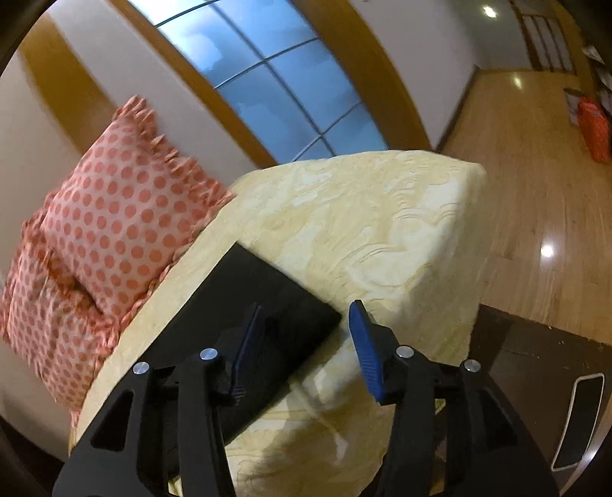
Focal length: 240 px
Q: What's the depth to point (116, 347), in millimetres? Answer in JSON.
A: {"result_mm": 357}
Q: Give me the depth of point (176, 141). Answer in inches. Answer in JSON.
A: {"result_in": 20.9}
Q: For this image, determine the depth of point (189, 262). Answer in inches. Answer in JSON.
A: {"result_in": 13.9}
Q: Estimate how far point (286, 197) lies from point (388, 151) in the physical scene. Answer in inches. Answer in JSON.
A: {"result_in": 5.2}
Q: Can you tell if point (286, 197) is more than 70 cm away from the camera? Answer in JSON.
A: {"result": false}
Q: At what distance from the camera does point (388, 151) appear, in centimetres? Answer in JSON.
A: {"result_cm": 21.6}
